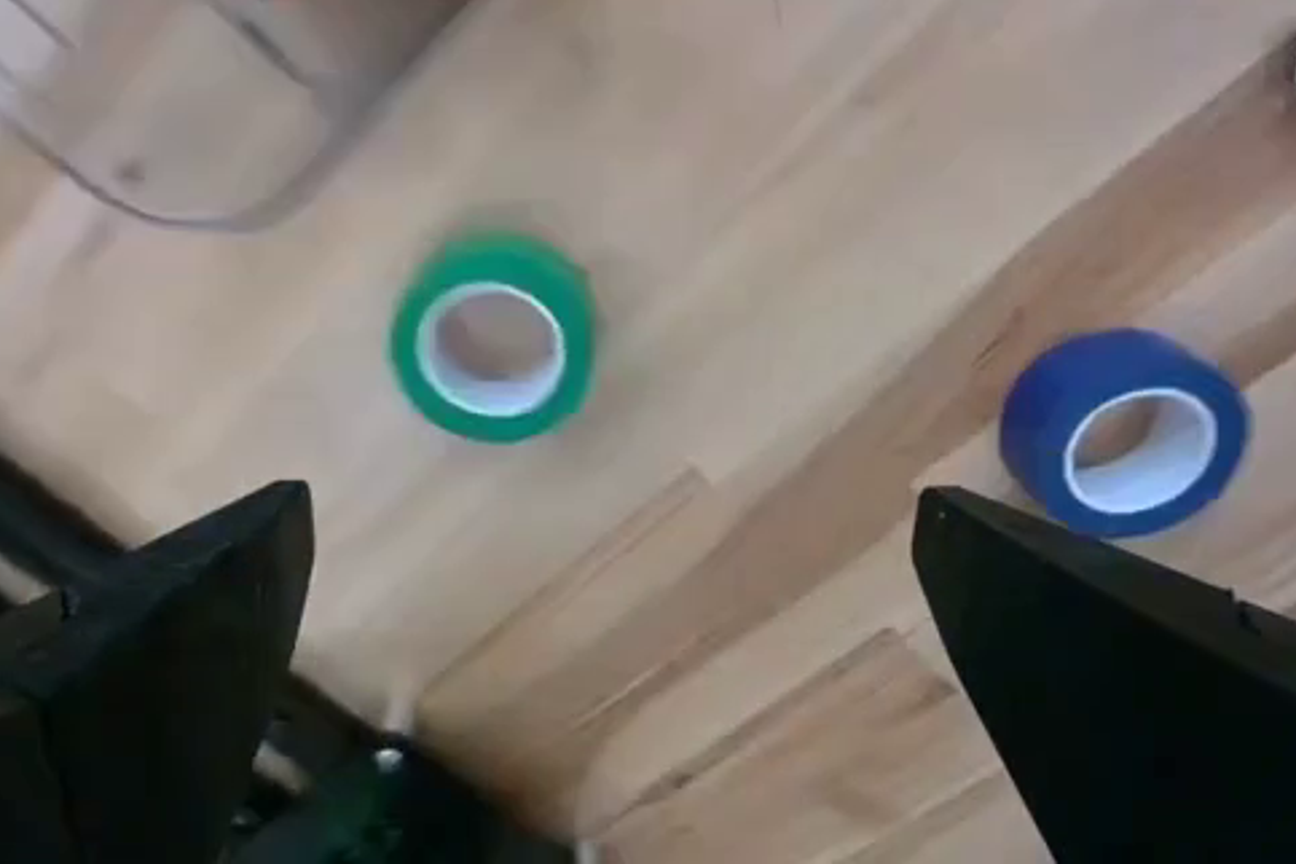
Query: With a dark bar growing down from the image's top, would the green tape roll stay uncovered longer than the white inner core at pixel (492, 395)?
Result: No
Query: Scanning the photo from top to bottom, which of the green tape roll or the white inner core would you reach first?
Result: The green tape roll
